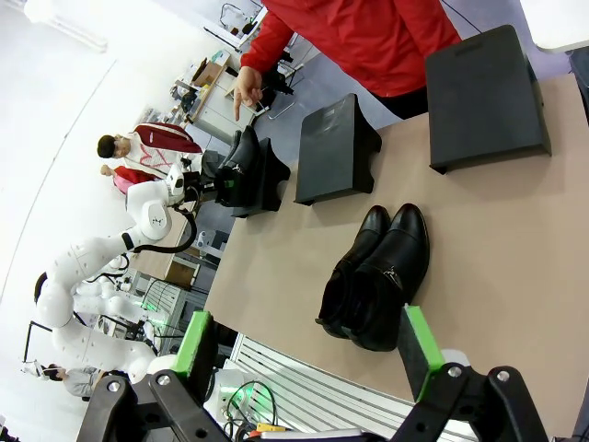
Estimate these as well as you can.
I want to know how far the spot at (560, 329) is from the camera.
32.1 cm
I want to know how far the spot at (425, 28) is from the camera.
63.2 cm
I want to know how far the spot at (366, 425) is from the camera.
62.5 cm
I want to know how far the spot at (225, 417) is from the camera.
94.1 cm
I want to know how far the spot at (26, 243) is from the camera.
353.4 cm
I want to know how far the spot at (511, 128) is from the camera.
42.5 cm
